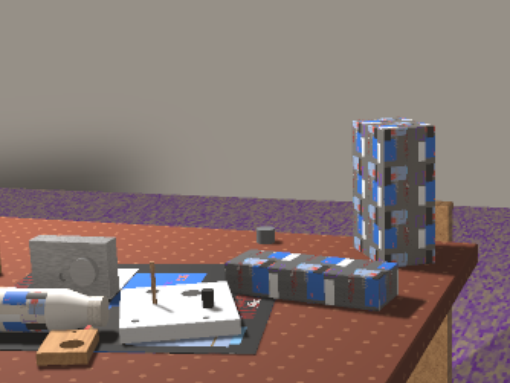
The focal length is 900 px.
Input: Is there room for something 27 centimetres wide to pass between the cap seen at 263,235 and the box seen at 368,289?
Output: no
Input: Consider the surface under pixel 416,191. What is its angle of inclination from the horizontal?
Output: about 90°
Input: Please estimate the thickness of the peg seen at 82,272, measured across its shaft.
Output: about 3 centimetres
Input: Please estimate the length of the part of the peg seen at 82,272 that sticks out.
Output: about 1 centimetre
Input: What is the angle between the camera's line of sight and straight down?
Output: about 79°
